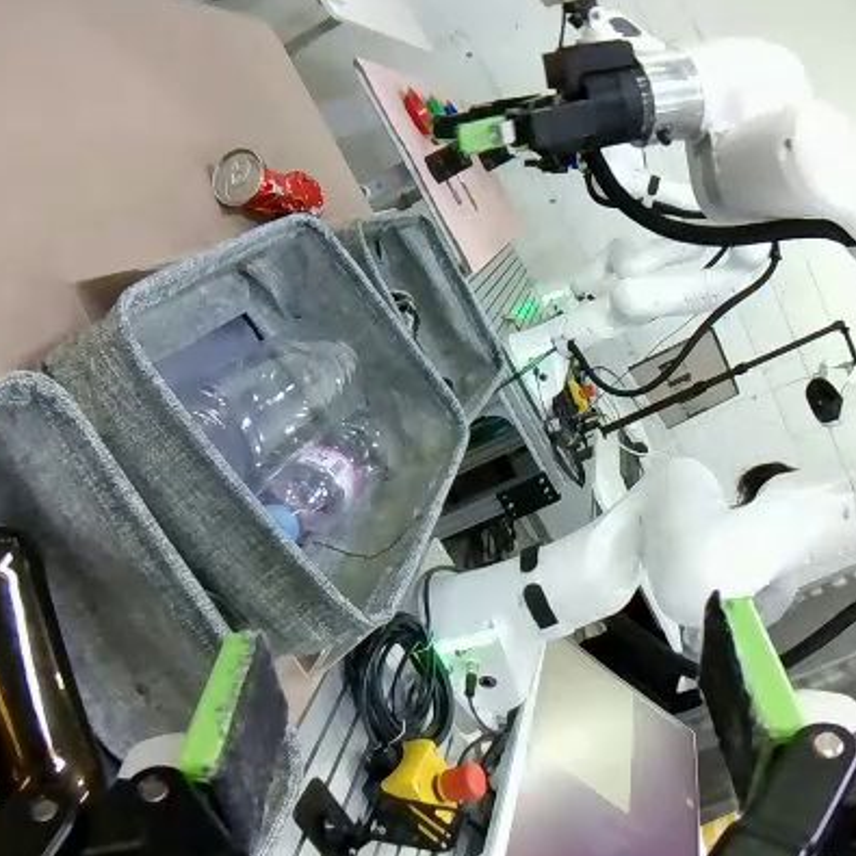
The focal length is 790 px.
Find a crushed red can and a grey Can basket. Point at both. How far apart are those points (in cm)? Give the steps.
Crushed red can: pixel (248, 185), depth ≈ 65.1 cm
Grey Can basket: pixel (287, 276), depth ≈ 62.0 cm
Difference across the image ≈ 10.0 cm
Depth difference = 65.1 - 62.0 = 3.1 cm
Total distance = sqrt(difference across the image^2 + depth difference^2) = sqrt(10.0^2 + 3.1^2) = 10.5 cm
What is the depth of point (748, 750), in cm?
10.6
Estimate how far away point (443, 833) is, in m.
0.710
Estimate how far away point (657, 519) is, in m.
0.850
